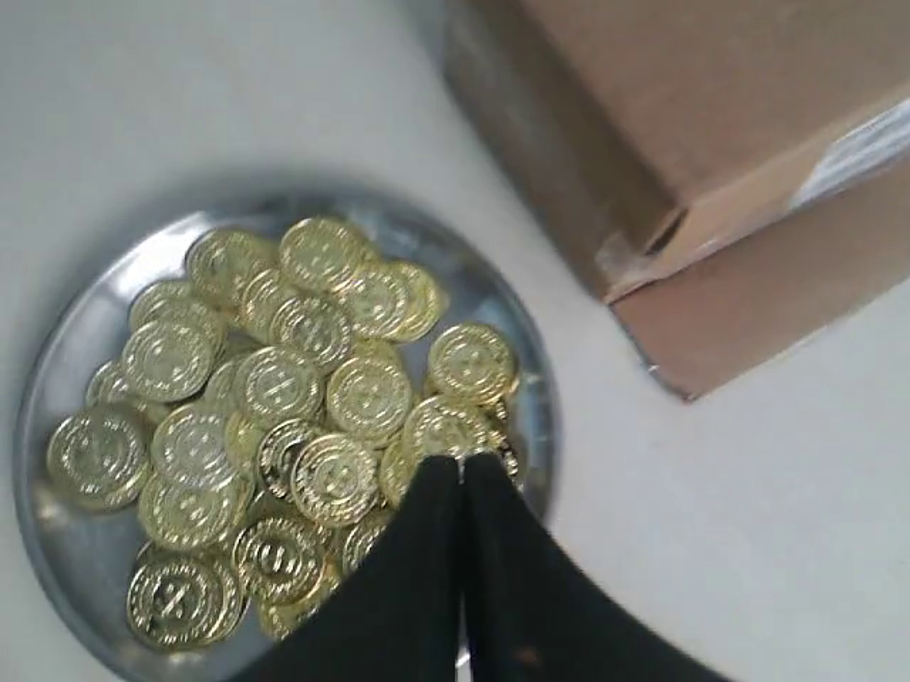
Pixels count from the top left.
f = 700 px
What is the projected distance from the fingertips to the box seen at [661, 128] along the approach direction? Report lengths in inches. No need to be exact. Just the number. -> 4
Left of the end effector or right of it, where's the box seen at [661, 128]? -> right
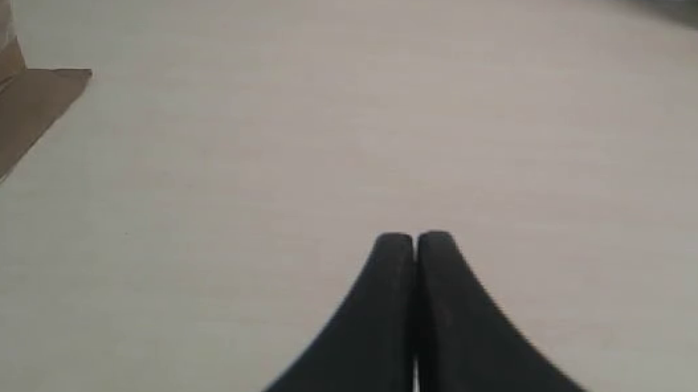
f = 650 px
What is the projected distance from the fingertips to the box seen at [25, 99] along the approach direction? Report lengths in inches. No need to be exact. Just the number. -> 13
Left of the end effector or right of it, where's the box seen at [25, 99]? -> left
